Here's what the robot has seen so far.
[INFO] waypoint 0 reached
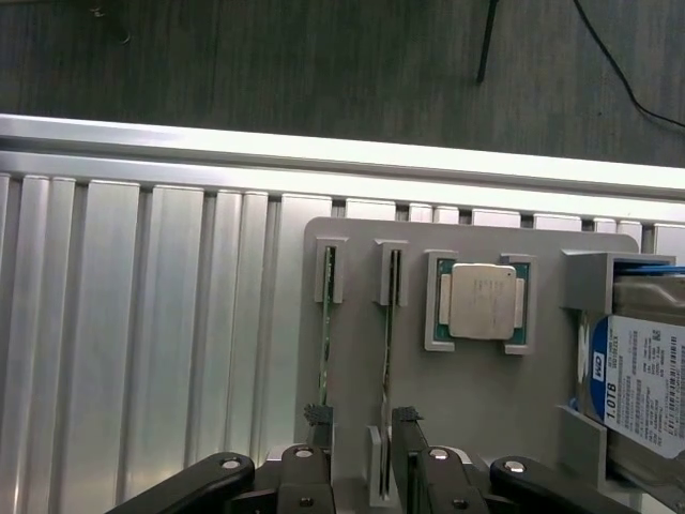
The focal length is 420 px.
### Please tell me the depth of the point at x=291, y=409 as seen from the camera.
25.5 cm

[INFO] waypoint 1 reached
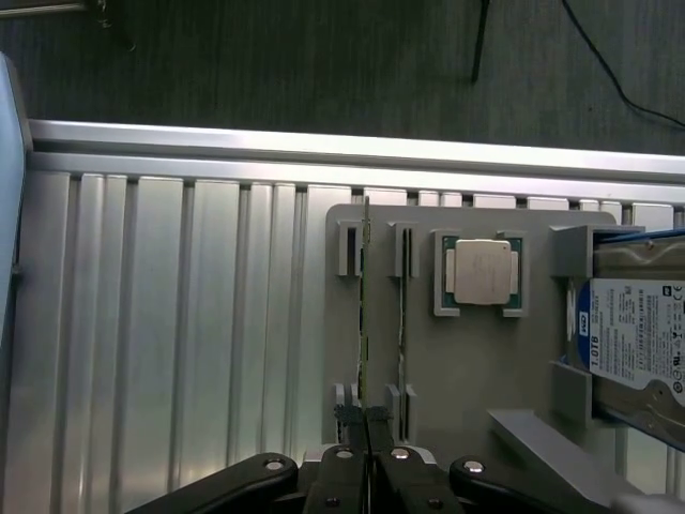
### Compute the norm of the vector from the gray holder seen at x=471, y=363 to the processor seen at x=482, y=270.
6.6 cm

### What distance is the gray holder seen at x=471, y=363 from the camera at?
29.2 cm

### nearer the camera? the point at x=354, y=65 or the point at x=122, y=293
the point at x=122, y=293

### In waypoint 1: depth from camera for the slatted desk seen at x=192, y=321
29.3 cm

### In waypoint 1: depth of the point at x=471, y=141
115.2 cm

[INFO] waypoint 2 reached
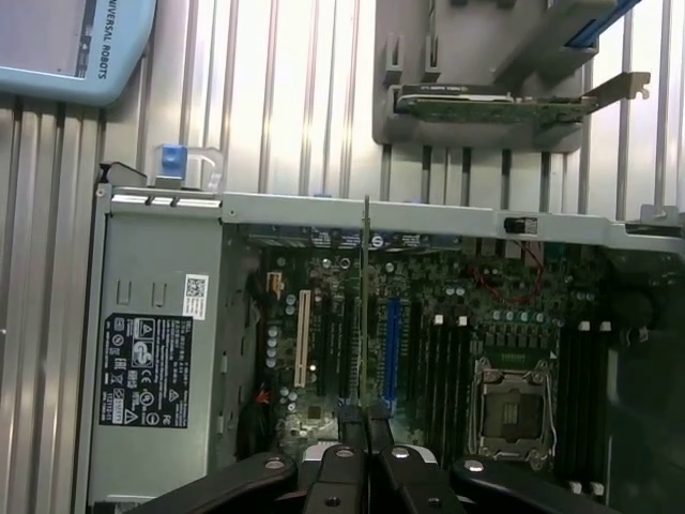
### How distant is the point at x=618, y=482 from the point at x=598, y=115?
34.9 cm

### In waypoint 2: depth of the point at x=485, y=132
40.9 cm

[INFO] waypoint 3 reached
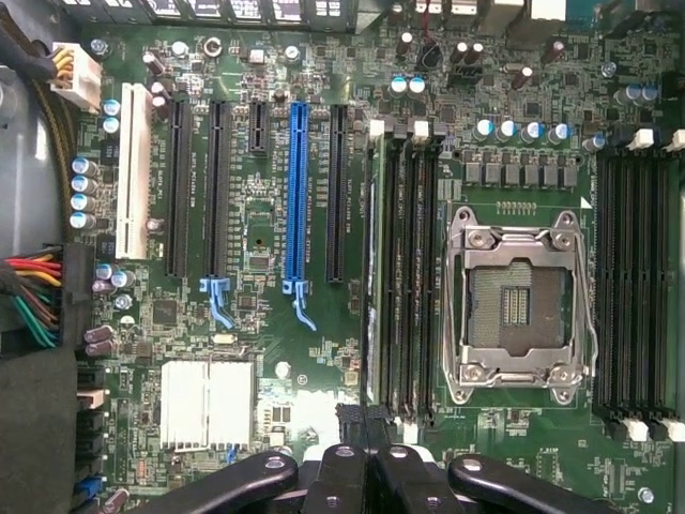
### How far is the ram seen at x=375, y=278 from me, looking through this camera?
20.6 cm

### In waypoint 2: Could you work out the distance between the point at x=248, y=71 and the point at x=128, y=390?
31.2 cm

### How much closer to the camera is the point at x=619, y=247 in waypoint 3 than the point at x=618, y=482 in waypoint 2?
15.1 cm

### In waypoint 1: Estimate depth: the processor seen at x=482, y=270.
28.1 cm

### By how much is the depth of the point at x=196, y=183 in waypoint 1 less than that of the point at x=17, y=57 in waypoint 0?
77.3 cm

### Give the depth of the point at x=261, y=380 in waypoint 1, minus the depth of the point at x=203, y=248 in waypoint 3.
7.6 cm

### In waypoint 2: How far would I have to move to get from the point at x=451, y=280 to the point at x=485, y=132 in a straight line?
14.9 cm

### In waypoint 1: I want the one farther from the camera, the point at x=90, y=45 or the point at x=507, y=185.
the point at x=90, y=45

